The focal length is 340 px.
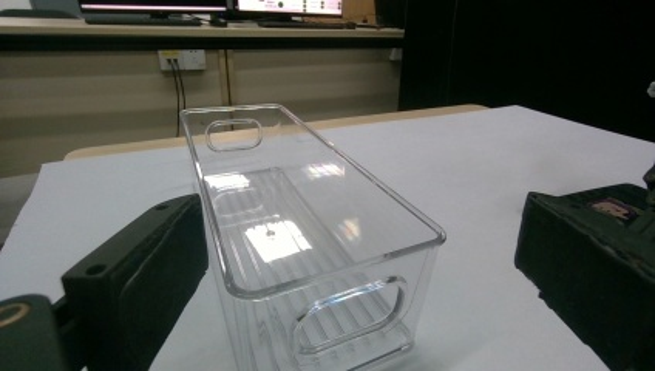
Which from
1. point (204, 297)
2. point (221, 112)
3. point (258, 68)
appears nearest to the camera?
point (204, 297)

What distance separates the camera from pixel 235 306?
0.121 metres

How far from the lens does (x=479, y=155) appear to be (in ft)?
1.469

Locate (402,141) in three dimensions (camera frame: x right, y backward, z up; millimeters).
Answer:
(108, -485, 64)

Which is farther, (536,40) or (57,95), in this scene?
(536,40)

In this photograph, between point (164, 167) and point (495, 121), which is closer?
point (164, 167)

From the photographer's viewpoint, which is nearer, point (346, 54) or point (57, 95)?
point (57, 95)

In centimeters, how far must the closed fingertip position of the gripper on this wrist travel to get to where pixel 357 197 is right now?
10.8

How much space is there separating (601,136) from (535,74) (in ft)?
3.285

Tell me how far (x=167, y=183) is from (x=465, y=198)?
0.309 m

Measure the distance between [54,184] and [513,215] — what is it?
0.455 metres

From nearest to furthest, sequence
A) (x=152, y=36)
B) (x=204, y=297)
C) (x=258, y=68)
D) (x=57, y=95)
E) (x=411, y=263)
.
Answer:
1. (x=411, y=263)
2. (x=204, y=297)
3. (x=152, y=36)
4. (x=57, y=95)
5. (x=258, y=68)

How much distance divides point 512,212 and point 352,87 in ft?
5.549

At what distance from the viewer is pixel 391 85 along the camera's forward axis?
2.053 metres

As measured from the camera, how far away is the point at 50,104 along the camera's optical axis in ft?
3.911

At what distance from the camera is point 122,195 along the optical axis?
32.4 centimetres

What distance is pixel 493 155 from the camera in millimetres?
449

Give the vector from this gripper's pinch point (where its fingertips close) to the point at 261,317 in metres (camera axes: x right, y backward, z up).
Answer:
(-0.034, -0.012, -0.042)

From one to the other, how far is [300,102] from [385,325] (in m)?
1.687

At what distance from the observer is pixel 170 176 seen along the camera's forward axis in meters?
0.363

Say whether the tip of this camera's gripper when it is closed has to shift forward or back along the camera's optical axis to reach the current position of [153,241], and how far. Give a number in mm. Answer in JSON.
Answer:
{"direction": "back", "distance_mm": 44}

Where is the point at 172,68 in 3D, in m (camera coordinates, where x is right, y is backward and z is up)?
(-0.628, -1.345, 0.471)

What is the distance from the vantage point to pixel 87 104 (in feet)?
4.106

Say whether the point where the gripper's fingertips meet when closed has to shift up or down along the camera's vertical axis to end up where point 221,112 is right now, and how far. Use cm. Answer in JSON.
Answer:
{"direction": "up", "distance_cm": 8.0}

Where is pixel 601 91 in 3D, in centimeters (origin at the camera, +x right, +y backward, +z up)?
(96.7, -117.3, 33.1)

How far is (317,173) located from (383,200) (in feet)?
0.318

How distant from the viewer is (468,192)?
0.354m
